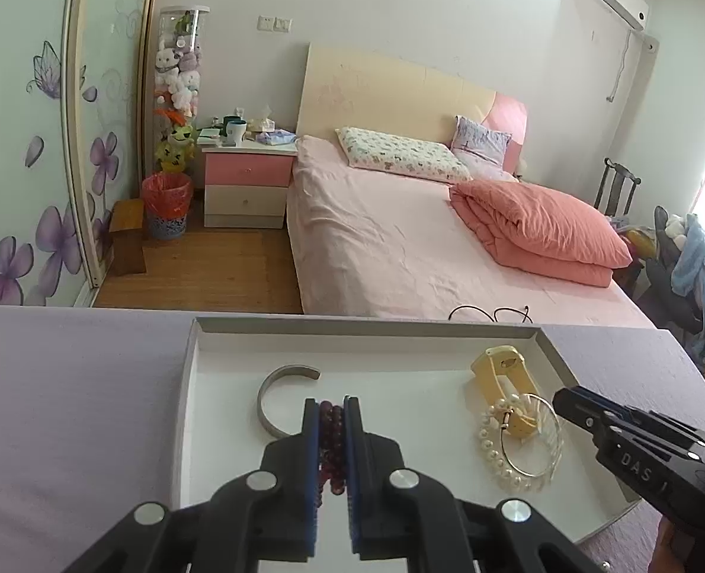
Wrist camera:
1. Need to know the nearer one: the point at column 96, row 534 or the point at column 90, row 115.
the point at column 96, row 534
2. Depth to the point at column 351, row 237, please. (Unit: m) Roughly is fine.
1.1m
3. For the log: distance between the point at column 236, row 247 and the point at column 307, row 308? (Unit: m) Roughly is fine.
0.7m
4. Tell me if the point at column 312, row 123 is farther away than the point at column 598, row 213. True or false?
true
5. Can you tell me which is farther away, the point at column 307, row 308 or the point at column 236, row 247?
the point at column 236, row 247
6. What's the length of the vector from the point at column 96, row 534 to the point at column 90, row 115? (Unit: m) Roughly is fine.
1.5m
